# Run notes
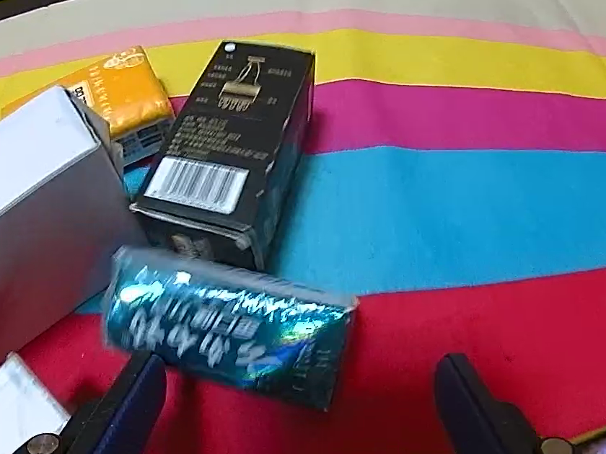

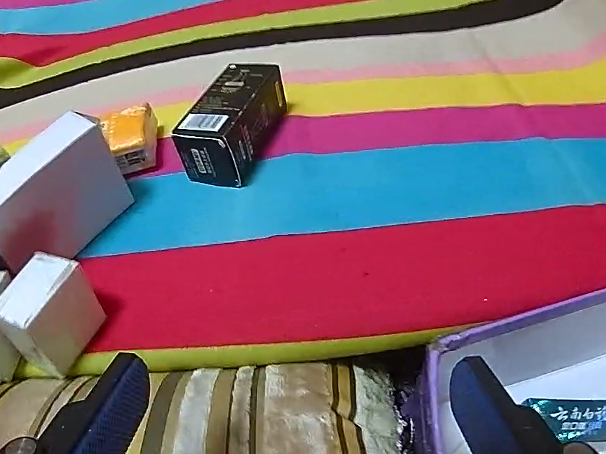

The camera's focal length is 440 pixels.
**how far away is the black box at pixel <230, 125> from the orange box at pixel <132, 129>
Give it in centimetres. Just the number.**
7.8

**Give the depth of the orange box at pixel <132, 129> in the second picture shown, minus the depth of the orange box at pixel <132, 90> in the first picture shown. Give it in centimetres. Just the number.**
11.0

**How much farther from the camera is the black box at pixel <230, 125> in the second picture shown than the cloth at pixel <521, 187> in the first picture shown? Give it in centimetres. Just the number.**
6.6

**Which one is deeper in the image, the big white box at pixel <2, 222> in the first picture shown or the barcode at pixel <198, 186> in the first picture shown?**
barcode

